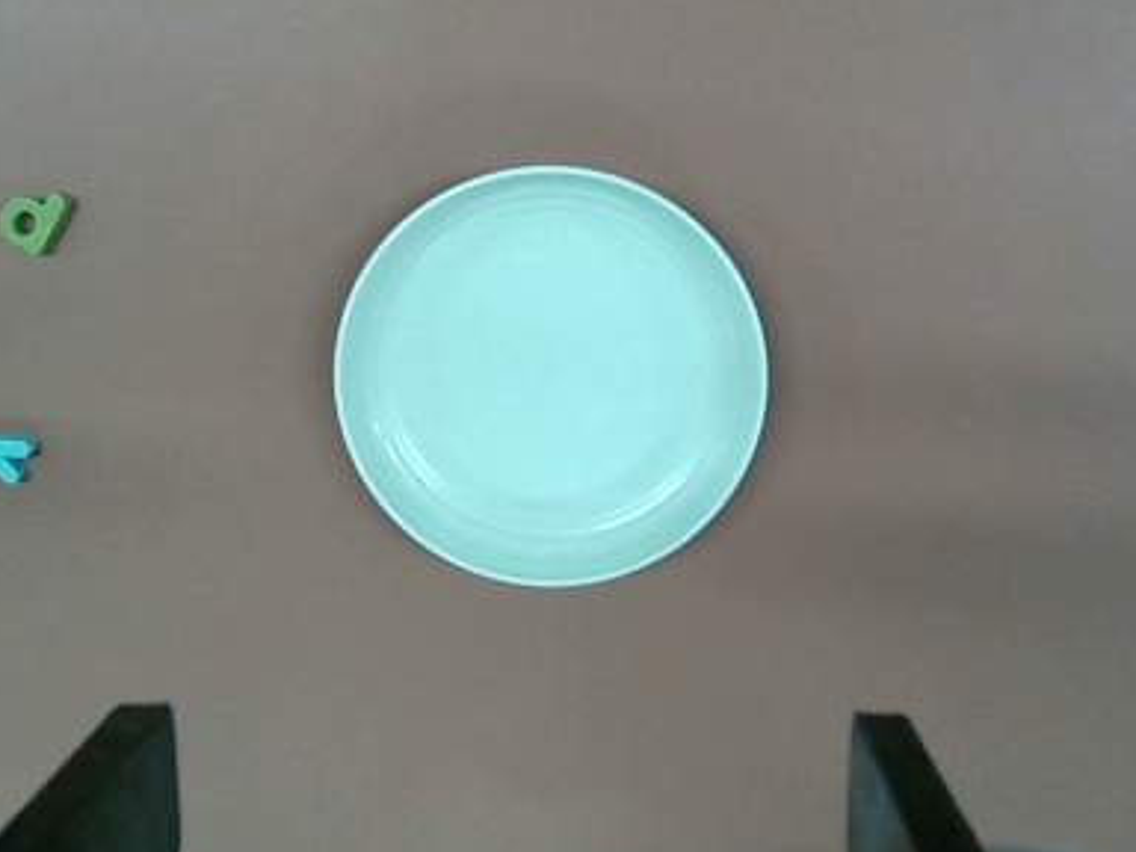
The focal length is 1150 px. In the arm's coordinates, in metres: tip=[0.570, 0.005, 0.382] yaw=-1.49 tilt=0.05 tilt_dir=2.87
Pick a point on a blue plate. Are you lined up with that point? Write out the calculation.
Blue plate: at (548, 347)
Spot straight below the gripper: (582, 314)
Error right in the picture: about -0.016 m
Error up in the picture: about -0.016 m
Picture right, in the arm's axes = (cos(yaw), sin(yaw)) = (cos(-1.49), sin(-1.49)) = (0.081, -0.997)
Picture up, in the arm's axes = (-sin(yaw), cos(yaw)) = (0.997, 0.081)
Move = error right * picture right + error up * picture up = -0.016 * (0.081, -0.997) + (-0.016) * (0.997, 0.081) = (-0.017, 0.015) m
Target = tip + move = (0.570, 0.005) + (-0.017, 0.015) = (0.553, 0.020) m
Distance to move = sqrt((-0.017)^2 + 0.015^2) = 0.023 m
Lined up (within 0.02 m)? 0.023 >= 0.02, so no
